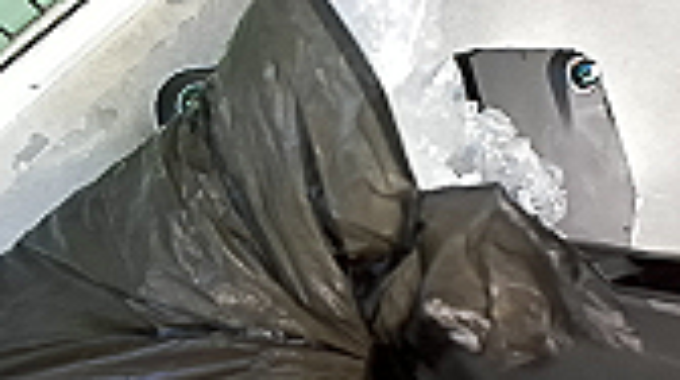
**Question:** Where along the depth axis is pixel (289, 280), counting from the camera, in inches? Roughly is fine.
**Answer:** 5 in

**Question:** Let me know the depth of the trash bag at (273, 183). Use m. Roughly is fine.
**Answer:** 0.13 m

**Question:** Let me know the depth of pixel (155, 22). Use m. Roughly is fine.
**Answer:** 0.69 m

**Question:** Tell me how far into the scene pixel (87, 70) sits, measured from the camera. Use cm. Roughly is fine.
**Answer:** 66 cm

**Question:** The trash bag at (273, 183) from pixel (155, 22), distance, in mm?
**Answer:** 726 mm

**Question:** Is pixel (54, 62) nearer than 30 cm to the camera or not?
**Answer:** no

